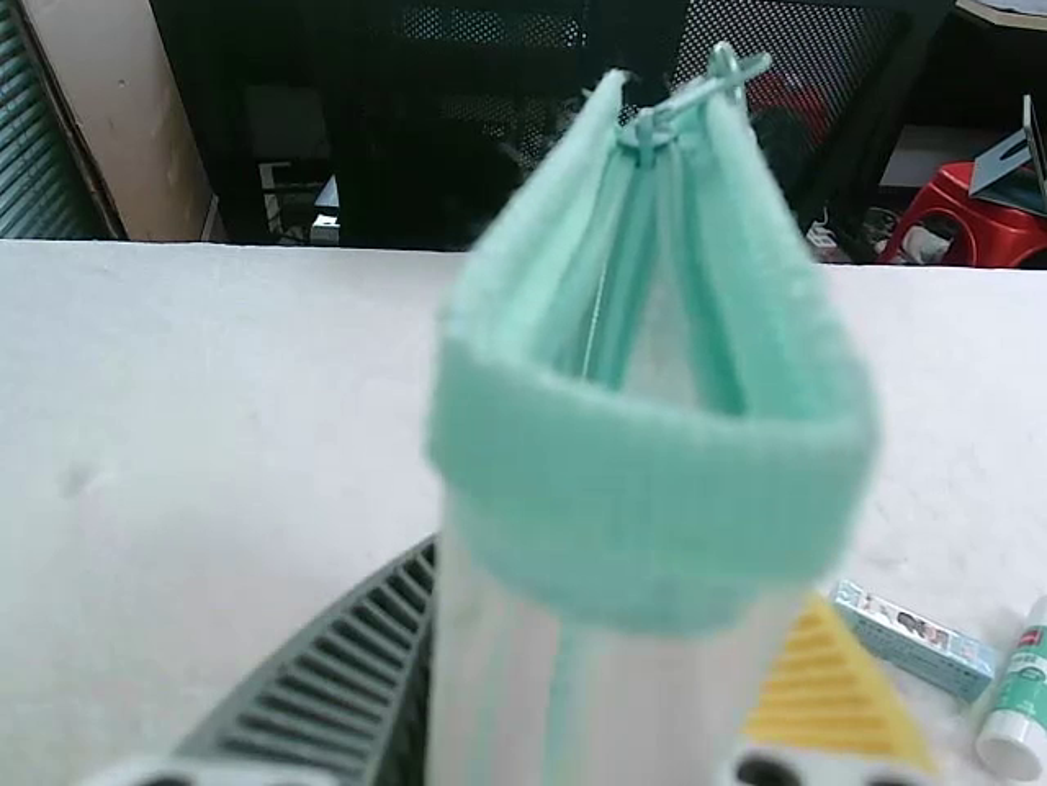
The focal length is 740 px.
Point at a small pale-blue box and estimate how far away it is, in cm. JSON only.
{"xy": [908, 641], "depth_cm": 26.9}
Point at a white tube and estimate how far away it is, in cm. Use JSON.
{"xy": [1015, 721], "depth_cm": 24.5}
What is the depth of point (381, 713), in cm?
8.2
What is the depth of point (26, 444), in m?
0.32
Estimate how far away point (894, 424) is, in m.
0.39
